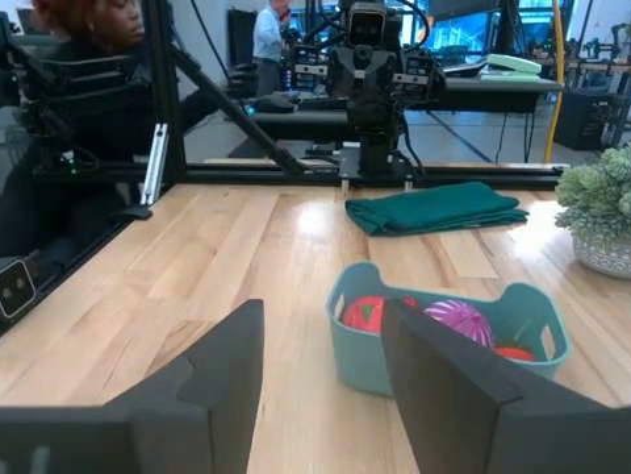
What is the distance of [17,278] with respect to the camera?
0.378 meters

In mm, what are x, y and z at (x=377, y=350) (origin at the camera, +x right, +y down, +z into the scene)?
(40, 74, 280)

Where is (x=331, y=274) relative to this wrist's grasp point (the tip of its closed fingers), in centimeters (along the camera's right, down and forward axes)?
(1.3, 2.2, 35.6)

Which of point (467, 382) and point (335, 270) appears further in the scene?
point (335, 270)

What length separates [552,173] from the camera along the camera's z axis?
0.776 m

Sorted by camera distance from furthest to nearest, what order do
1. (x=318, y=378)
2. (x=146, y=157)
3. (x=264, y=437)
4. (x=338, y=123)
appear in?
1. (x=338, y=123)
2. (x=146, y=157)
3. (x=318, y=378)
4. (x=264, y=437)

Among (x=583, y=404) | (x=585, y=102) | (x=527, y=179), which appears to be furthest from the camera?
(x=585, y=102)

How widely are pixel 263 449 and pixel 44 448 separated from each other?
0.843 ft

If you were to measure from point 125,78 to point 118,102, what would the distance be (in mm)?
46

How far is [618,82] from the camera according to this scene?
156.37 inches

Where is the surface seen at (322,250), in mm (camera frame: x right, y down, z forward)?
(8, 17, 520)

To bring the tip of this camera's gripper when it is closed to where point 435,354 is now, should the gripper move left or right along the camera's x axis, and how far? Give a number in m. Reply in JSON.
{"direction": "right", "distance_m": 0.018}

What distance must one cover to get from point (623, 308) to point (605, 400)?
14.3 centimetres

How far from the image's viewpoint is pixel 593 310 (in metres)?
0.412

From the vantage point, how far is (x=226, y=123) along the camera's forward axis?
89.6 cm

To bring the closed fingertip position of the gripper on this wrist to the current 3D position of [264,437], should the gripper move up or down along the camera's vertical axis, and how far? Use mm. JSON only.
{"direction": "down", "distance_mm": 110}

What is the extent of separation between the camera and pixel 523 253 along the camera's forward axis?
0.520 metres

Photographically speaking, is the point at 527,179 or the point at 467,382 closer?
the point at 467,382

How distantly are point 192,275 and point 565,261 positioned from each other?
42.3 cm

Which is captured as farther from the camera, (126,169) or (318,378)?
(126,169)

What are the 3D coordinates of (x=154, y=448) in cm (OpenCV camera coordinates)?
(-1.5, 2.0, 3.9)

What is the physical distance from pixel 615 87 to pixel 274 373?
4809 millimetres

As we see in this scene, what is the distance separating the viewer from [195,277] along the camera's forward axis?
17.96 inches

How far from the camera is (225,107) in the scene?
0.719m

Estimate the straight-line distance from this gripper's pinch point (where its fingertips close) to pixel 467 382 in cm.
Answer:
4.6

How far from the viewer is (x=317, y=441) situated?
0.270 metres
